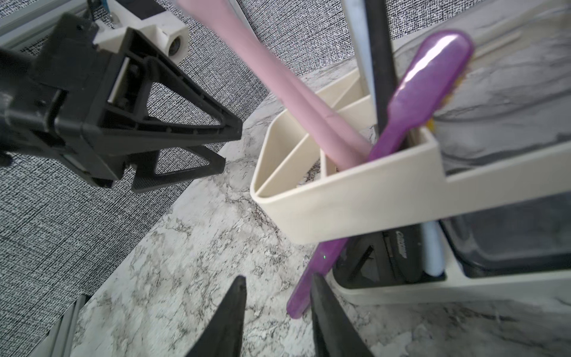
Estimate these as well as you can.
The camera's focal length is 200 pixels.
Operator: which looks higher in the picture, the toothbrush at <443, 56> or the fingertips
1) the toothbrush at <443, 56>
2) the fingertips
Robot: 1)
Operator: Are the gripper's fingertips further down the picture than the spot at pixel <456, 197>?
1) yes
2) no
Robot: 1)
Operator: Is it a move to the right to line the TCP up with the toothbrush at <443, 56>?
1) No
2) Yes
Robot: 2)
